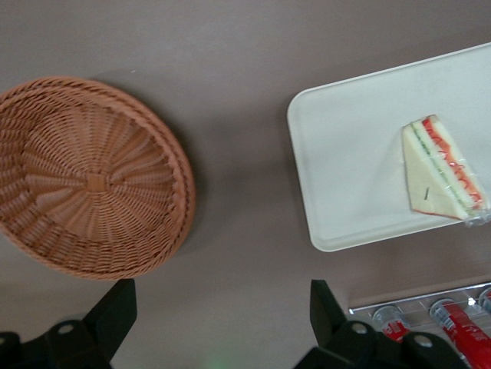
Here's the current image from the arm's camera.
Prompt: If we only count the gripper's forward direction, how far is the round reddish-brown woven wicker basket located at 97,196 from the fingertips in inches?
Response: 11.2 inches ahead.

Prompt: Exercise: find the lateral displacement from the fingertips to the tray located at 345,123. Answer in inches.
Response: For the tray located at 345,123: 6.1 inches right.

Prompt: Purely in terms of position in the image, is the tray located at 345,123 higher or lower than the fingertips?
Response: In the image, the tray located at 345,123 appears higher than the fingertips.

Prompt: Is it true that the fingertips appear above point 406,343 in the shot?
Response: Yes.

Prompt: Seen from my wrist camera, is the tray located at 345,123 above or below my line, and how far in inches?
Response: Shift 4.0 inches up to line up.

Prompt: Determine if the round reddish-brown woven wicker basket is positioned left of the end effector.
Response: Yes

